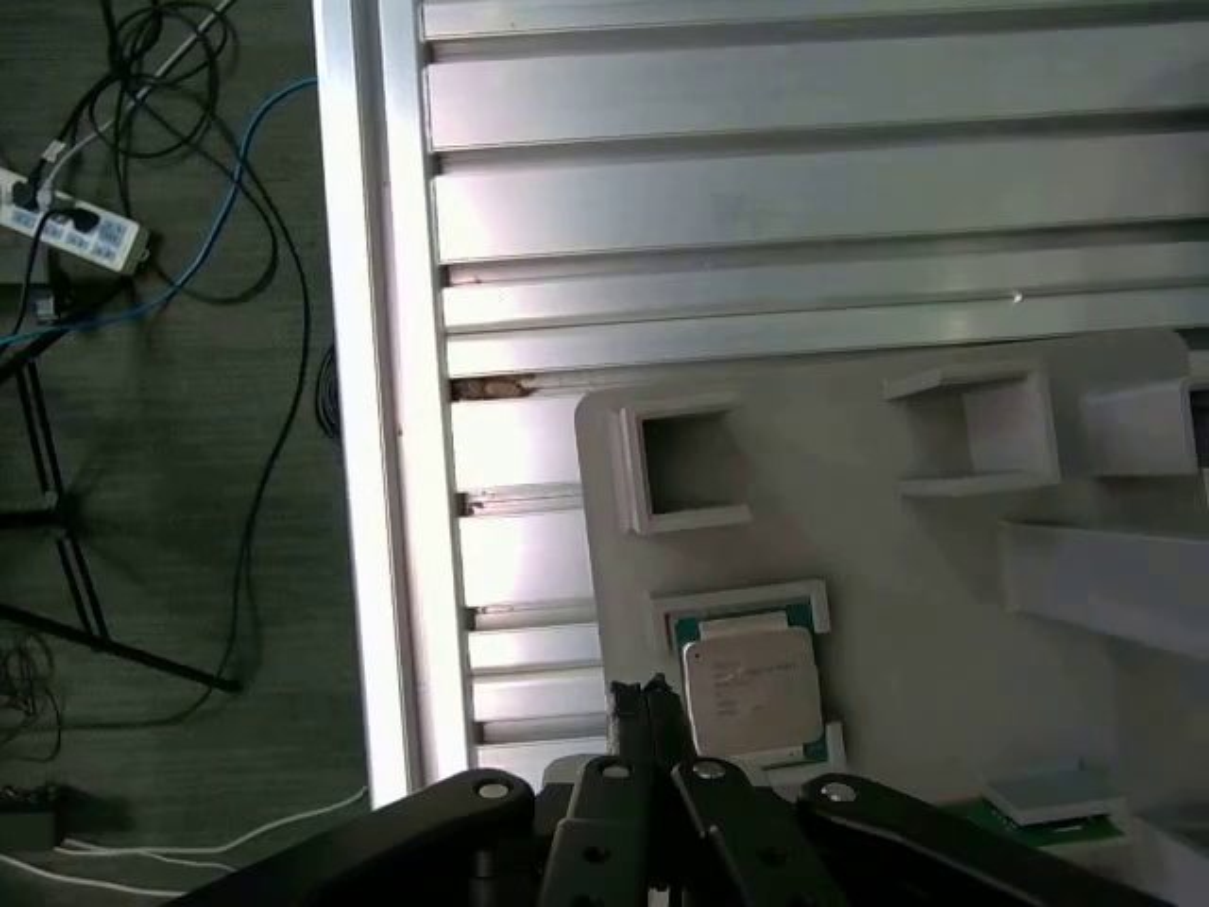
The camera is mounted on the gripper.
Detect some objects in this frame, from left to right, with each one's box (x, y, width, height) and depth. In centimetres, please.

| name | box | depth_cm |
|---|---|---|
| white power strip | [0, 168, 149, 106] | 105.8 |
| black metal stand | [0, 350, 240, 343] | 105.6 |
| black cable | [85, 0, 195, 304] | 108.8 |
| black cable | [314, 344, 28, 100] | 108.6 |
| gray plastic tray | [576, 331, 629, 470] | 25.5 |

